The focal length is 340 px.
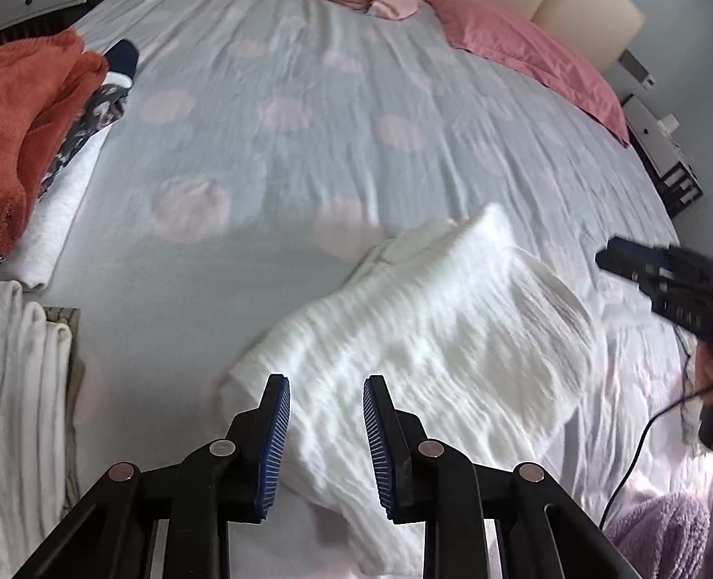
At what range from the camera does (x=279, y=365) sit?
7.04 inches

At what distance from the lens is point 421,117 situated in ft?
1.437

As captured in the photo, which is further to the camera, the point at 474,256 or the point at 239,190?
the point at 239,190

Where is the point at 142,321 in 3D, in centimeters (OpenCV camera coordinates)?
(-16.4, 2.4, 22.2)

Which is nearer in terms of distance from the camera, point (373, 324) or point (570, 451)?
point (373, 324)

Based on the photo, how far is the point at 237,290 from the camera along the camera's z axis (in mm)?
257

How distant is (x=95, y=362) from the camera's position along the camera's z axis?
19.6cm

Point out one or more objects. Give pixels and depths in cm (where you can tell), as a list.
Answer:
- purple fleece [666,540]
- folded white crinkled garment [435,331]: 22.4 cm

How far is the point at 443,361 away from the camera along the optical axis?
0.723ft

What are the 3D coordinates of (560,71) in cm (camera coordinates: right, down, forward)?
(63.3, -65.1, 72.2)

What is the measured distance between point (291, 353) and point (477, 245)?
16.4cm

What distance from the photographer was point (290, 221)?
0.299 metres

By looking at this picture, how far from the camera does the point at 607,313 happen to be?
1.296ft

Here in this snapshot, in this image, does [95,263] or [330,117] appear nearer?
[95,263]

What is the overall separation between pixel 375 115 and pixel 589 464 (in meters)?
0.516

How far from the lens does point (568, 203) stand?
477 millimetres

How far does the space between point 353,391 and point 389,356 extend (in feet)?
0.106

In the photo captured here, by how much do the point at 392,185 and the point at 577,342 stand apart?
9.76 inches
